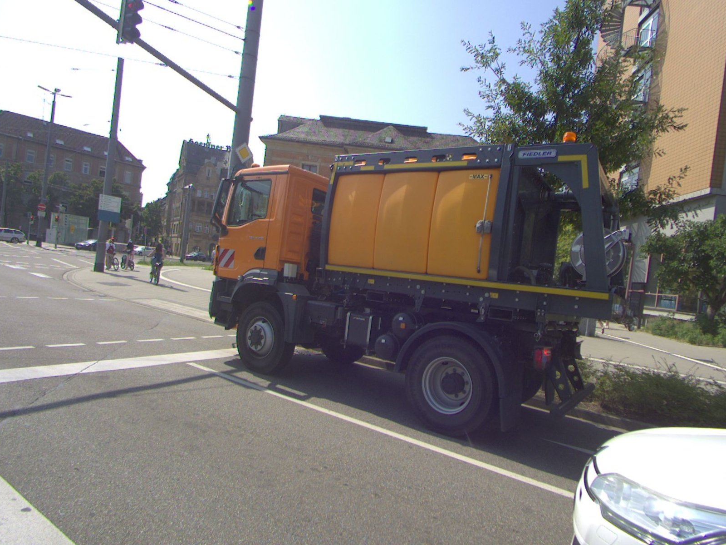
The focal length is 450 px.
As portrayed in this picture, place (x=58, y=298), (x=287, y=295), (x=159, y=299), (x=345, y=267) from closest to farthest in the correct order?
(x=345, y=267)
(x=287, y=295)
(x=58, y=298)
(x=159, y=299)

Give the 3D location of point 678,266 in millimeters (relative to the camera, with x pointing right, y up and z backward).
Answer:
(15838, 300, -21886)

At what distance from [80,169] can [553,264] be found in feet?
305

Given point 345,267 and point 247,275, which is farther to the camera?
point 247,275

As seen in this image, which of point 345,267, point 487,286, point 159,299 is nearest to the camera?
point 487,286

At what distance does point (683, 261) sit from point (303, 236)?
23.1 m

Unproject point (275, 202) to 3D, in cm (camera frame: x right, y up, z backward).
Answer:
(-128, 99, -667)

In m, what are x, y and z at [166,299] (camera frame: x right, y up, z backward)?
(-6.52, -0.86, -15.11)

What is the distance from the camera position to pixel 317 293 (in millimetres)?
7276

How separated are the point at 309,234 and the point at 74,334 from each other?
439 cm

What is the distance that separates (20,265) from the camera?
854 inches

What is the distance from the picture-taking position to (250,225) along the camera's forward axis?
6.90m

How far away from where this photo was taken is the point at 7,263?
2140 centimetres

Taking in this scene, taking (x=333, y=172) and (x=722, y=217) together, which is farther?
(x=722, y=217)

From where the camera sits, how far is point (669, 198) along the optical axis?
20.7 feet

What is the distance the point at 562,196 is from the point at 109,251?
25.4m

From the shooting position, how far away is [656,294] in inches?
1068

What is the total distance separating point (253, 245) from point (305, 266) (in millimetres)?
842

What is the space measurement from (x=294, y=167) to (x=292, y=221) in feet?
2.48

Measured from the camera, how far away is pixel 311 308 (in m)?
6.15

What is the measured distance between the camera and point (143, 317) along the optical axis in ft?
35.5

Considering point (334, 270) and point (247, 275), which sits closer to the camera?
point (334, 270)

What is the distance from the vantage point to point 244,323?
26.7 ft
